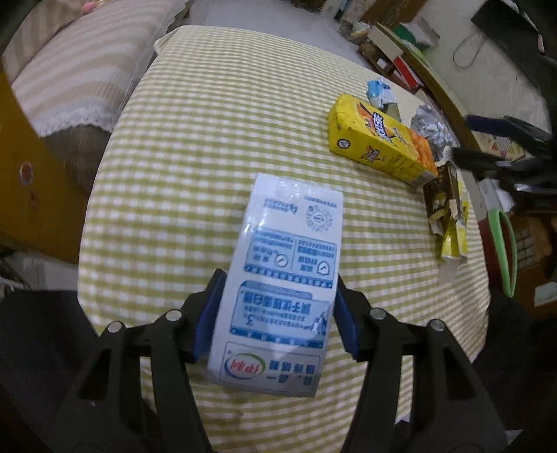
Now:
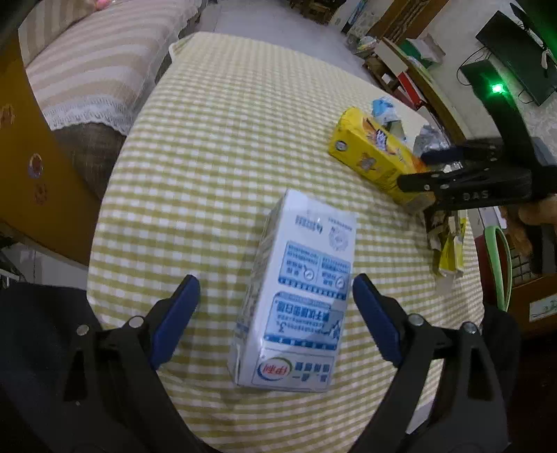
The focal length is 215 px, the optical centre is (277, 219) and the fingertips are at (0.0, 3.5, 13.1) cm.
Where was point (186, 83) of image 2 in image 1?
[169, 77]
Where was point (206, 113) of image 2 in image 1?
[189, 104]
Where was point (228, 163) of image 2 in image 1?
[212, 154]
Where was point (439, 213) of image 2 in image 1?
[439, 196]
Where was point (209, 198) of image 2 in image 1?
[193, 191]
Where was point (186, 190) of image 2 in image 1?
[169, 184]
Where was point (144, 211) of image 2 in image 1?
[127, 209]
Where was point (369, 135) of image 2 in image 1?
[367, 123]
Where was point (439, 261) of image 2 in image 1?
[442, 247]
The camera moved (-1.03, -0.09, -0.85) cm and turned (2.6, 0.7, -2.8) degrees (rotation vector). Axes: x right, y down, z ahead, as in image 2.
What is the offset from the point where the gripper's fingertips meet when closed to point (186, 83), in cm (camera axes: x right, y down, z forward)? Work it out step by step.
Same point in image 1: (169, 77)
Lens distortion: too large to triangulate
Depth by eye ≈ 17.8 cm
Right of the camera ≈ -9.5 cm
Down from the camera ≈ -14.2 cm
From the fingertips = (right, down, depth) - fingertips = (-9.5, -14.2, 17.8) - (0.0, 3.5, 13.1) = (-9.5, -17.7, 4.7) cm
Is that point where the fingertips would close? no
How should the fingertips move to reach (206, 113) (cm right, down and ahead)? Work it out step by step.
Same point in image 1: (189, 104)
Lens distortion: too large to triangulate
Depth by eye ≈ 17.1 cm
Right of the camera ≈ -6.5 cm
Down from the camera ≈ -9.6 cm
From the fingertips = (right, down, depth) - fingertips = (-6.5, -9.6, 17.1) - (0.0, 3.5, 13.1) = (-6.5, -13.1, 4.0) cm
Is that point where the fingertips would close? no
